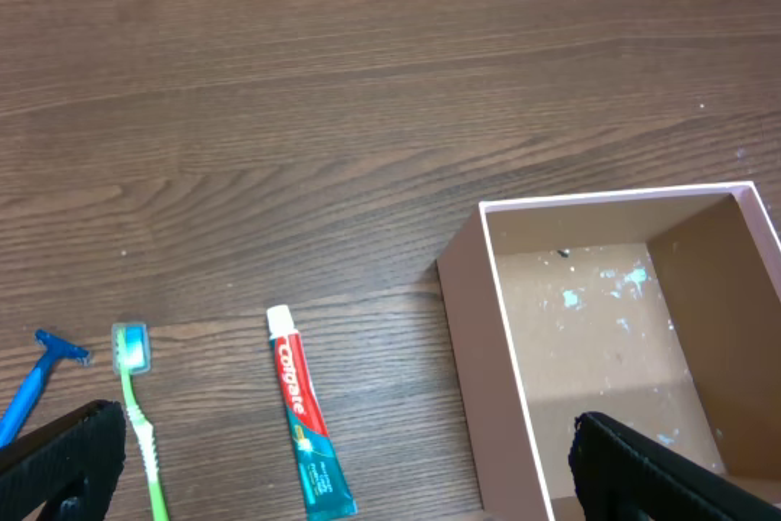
1. If a hook dragged the green toothbrush @ x=130, y=333 horizontally until it reached the nearer side edge of the picture, would it move left or right?
left
2. Suppose the blue razor @ x=60, y=348 gets bumped rightward in the photo. Does that move it toward the centre?
yes
3. With y measured upward from the image's bottom edge, which of the toothpaste tube @ x=330, y=500 or the blue razor @ x=60, y=348 comes first when sorting by y ascending?
the toothpaste tube
4. Suppose the image is rotated 180 degrees. Which of the blue razor @ x=60, y=348 or the toothpaste tube @ x=330, y=500 would end up nearer the top edge?
the toothpaste tube
